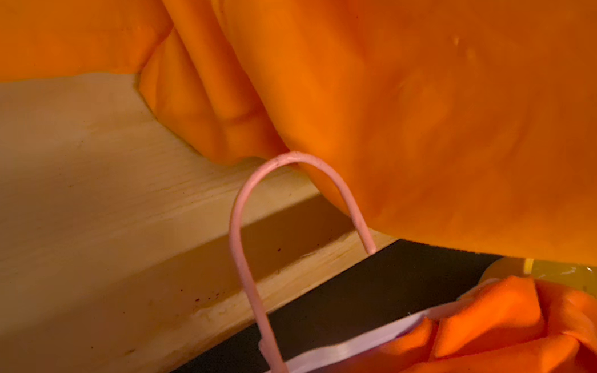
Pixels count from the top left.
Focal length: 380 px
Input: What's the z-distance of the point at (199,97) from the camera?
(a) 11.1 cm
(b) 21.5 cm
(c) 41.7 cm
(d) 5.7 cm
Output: (b)
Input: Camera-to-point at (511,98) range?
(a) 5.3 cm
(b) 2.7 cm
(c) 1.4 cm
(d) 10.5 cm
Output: (d)
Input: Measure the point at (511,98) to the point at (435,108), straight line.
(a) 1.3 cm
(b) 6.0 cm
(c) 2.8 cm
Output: (c)
